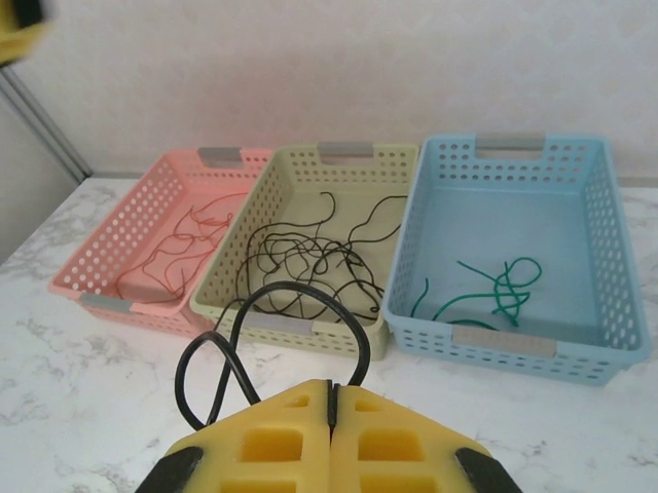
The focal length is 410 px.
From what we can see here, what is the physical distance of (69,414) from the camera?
1.540ft

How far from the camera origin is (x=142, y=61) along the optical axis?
0.614 meters

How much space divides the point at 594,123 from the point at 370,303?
36.2cm

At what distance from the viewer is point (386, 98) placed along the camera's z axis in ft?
1.812

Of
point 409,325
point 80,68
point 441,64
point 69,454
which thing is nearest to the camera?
point 409,325

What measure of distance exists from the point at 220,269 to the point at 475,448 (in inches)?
17.28

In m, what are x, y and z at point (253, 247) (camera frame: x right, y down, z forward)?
(-0.101, -0.004, 0.543)

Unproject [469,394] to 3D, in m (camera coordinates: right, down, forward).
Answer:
(0.135, 0.140, 0.389)

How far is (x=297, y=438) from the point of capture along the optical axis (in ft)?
0.231

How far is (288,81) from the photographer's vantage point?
57.2 cm

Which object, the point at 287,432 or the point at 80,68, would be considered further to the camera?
the point at 80,68

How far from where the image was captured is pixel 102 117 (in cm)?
74.0

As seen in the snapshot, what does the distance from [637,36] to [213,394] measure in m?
0.595

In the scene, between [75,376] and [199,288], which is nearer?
[199,288]

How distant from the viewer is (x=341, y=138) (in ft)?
2.049

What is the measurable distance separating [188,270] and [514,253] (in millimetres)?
435

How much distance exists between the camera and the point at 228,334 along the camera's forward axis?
477mm

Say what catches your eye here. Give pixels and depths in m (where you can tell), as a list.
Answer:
- black cable (297, 287)
- yellow basket (344, 153): 0.572 m
- table (62, 411): 0.475 m
